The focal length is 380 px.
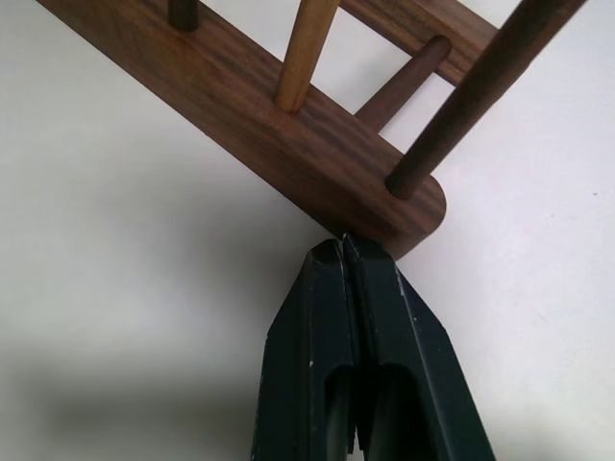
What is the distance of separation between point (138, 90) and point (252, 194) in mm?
49

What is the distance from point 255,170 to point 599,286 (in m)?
0.116

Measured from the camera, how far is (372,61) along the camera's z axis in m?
0.155

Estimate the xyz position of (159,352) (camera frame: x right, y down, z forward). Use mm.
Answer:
(-32, 28, 85)

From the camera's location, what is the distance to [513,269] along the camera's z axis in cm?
11.6

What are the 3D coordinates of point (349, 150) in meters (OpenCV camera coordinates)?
(0.011, -0.020, 0.093)

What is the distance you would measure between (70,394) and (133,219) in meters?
0.042

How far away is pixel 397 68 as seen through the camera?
6.22 inches

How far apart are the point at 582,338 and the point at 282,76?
0.373 ft

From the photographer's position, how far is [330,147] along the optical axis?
93 mm

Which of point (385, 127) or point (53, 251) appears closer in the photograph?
point (53, 251)

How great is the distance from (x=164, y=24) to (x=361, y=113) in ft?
0.195

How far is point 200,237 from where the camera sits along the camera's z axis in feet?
0.324

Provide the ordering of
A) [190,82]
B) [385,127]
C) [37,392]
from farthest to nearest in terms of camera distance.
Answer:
[385,127] → [190,82] → [37,392]

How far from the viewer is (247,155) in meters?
0.108

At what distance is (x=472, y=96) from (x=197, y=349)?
3.04 inches

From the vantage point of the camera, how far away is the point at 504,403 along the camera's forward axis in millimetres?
96

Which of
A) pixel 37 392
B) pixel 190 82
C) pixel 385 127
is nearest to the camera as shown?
pixel 37 392

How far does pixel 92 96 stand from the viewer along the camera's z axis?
0.110 m

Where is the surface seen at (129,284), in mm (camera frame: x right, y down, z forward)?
(-42, 13, 91)

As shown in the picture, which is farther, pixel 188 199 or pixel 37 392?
pixel 188 199

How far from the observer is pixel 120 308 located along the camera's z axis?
88mm
